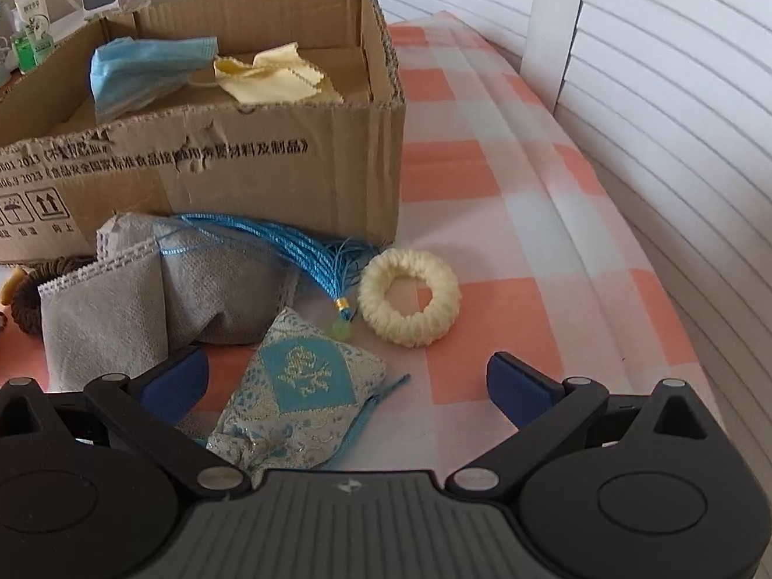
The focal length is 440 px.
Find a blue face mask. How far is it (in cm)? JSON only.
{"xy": [143, 72], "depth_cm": 24.7}
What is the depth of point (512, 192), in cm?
22.6
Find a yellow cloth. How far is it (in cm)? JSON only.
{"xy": [271, 78], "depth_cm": 26.6}
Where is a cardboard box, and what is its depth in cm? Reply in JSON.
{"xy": [248, 180], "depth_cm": 16.5}
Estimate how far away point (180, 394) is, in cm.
11.9
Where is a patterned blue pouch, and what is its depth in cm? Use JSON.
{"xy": [300, 401], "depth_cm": 13.4}
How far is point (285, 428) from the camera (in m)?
0.13
